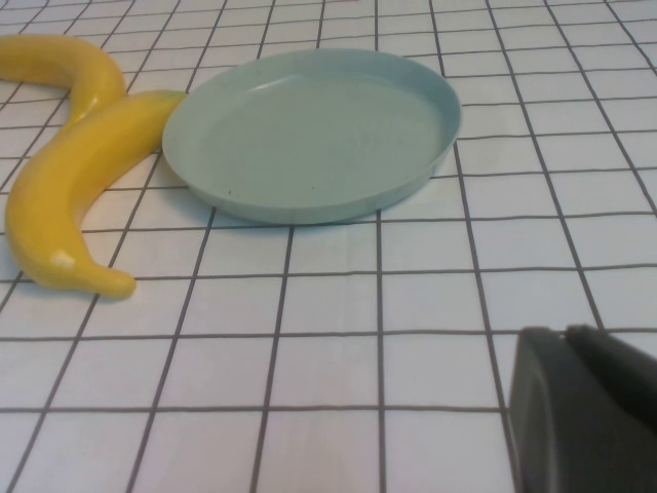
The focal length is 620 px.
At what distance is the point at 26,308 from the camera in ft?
1.024

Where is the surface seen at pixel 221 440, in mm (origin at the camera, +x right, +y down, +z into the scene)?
(-40, 75, 250)

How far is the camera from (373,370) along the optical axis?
0.271 metres

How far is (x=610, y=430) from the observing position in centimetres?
7.8

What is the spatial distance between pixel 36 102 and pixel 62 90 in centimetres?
2.1

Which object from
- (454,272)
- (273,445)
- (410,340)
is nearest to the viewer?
(273,445)

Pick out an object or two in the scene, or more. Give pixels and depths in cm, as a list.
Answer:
- mint plate (307, 133): 40.9 cm

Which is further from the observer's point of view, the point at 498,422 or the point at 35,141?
the point at 35,141

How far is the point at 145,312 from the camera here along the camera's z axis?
1.000 ft

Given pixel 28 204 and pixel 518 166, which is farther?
pixel 518 166

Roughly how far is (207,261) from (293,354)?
8.1 centimetres

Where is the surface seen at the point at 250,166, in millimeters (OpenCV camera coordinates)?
(-43, -54, 385)

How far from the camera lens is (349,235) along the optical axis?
1.106 ft

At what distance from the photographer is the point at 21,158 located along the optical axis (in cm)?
41.7

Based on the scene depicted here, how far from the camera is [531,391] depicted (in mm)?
106

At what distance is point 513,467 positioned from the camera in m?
0.234

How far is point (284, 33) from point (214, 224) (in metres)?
0.255

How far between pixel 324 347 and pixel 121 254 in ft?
0.430
